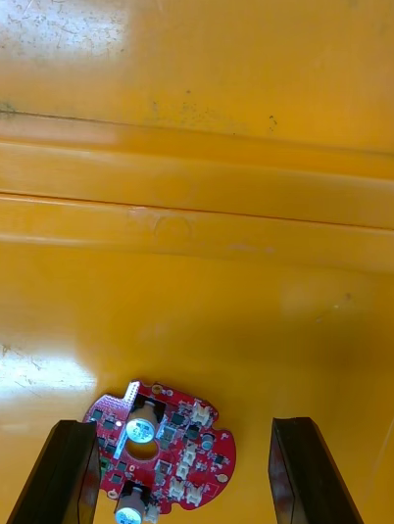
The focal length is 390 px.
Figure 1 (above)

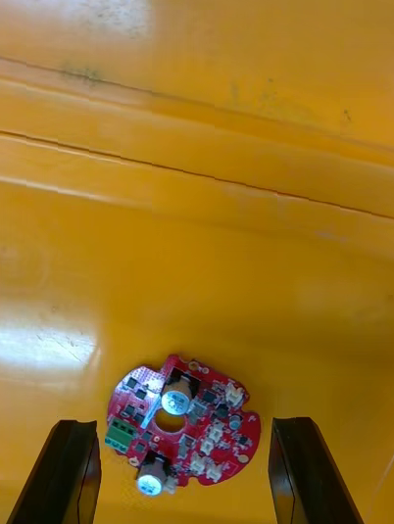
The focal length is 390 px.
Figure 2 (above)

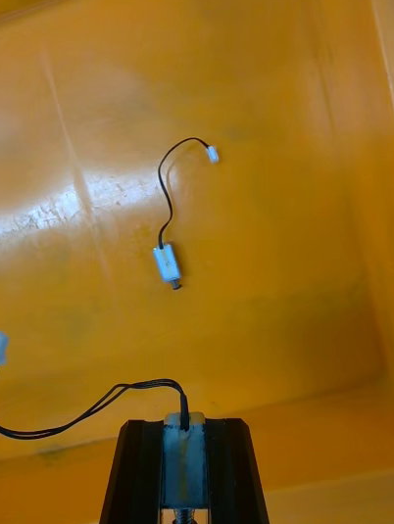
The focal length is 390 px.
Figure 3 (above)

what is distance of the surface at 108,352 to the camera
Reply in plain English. That's 24.8 cm.
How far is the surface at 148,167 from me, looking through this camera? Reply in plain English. Looks like 22.6 cm.
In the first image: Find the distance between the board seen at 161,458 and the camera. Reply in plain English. Depth: 22.3 cm.
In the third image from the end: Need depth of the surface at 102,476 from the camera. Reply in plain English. The camera is 22.3 cm from the surface at 102,476.
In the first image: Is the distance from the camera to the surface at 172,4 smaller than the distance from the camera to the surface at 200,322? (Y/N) Y.
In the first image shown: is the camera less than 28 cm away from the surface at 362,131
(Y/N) Y.
